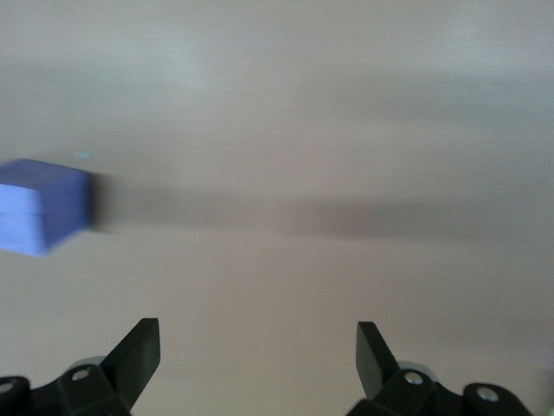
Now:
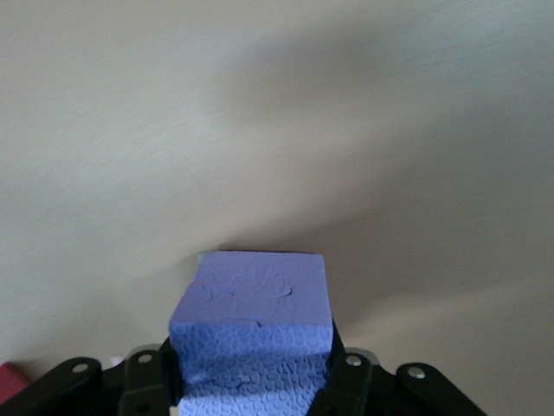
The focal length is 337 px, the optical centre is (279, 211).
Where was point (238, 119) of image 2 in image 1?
[116, 86]
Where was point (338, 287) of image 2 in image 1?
[150, 201]
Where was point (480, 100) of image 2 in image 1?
[245, 127]
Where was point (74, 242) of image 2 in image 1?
[1, 116]
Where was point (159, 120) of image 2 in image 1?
[72, 68]
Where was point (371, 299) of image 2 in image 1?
[167, 214]
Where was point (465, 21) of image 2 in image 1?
[244, 84]
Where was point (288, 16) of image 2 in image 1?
[156, 43]
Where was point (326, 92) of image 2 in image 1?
[167, 91]
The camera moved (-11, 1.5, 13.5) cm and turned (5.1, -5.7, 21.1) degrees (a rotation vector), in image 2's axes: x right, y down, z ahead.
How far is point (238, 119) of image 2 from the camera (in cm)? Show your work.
Same point in image 1: (116, 86)
Lens distortion: small
Without the rotation = (116, 86) rotated by (-5.1, 5.7, -21.1) degrees = (132, 179)
Parallax in x = 132 - 238 = -106 px
Pixels from centre = 132 - 279 = -147 px
Depth = (focal length × move right - pixels from centre × move ahead) / parallax = (337 × (-11) - (-147) × 13.5) / (-106) = (-3707 - (-1984.5)) / (-106) = -1722.5 / (-106) = 16.2 cm
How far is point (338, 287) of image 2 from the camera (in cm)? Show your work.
Same point in image 1: (150, 201)
Lens distortion: small
Without the rotation = (150, 201) rotated by (-5.1, 5.7, -21.1) degrees = (196, 270)
Parallax in x = 196 - 338 = -142 px
Pixels from centre = 196 - 279 = -83 px
Depth = (focal length × move right - pixels from centre × move ahead) / parallax = (337 × (-11) - (-83) × 13.5) / (-142) = (-3707 - (-1120.5)) / (-142) = -2586.5 / (-142) = 18.2 cm
